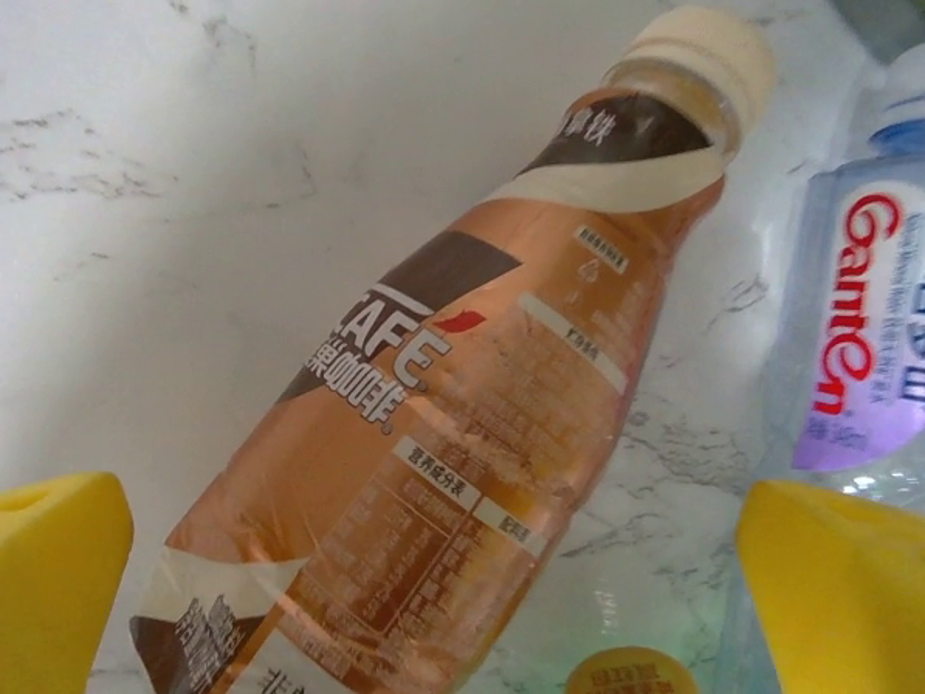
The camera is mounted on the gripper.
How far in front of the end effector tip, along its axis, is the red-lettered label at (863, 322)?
About 4.4 centimeters, forward only.
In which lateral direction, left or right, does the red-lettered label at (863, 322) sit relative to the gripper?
Right, that's it.
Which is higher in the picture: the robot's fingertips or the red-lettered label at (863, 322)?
In the picture, the red-lettered label at (863, 322) appears higher than the robot's fingertips.
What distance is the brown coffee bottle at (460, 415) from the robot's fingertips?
1.5 centimeters away.
